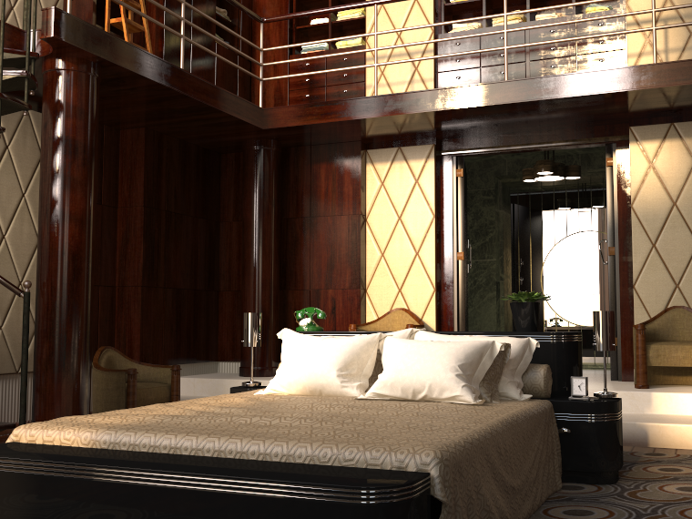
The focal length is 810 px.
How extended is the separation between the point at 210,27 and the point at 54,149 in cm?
260

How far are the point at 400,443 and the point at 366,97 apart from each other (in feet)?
13.5

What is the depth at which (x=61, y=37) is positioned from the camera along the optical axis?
434 cm

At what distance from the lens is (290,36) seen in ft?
24.4

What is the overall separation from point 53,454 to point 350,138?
181 inches

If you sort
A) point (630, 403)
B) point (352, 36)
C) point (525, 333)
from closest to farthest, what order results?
point (525, 333) < point (630, 403) < point (352, 36)

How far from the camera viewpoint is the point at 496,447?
253 centimetres

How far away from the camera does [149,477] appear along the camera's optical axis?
2095 millimetres

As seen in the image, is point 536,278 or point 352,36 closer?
point 352,36

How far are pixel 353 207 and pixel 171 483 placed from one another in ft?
15.4

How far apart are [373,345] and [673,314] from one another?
293 centimetres

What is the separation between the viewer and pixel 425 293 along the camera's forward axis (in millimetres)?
6412

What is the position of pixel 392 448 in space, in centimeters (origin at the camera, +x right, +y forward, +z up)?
(12, 212, -50)

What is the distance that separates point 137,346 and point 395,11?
11.2ft

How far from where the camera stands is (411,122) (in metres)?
6.03

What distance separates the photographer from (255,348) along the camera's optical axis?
6.48 metres

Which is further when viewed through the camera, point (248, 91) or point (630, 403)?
point (248, 91)

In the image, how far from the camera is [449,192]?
21.4 feet

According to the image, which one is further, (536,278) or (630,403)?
(536,278)

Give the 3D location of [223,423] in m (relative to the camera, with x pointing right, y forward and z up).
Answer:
(-0.39, 2.61, -0.53)

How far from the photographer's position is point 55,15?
169 inches

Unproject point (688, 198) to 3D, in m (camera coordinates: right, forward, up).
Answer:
(2.44, 5.66, 0.44)

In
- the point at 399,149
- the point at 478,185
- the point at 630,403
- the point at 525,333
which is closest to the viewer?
the point at 525,333
